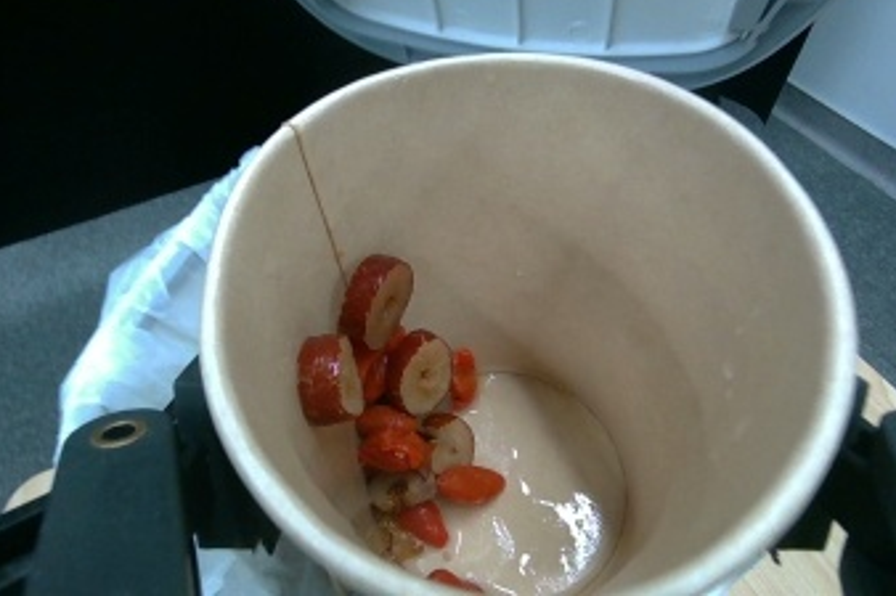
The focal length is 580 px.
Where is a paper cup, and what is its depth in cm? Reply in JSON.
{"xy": [605, 229], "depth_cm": 12.2}
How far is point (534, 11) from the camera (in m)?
0.21
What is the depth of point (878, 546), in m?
0.07
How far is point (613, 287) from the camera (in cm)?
13.3
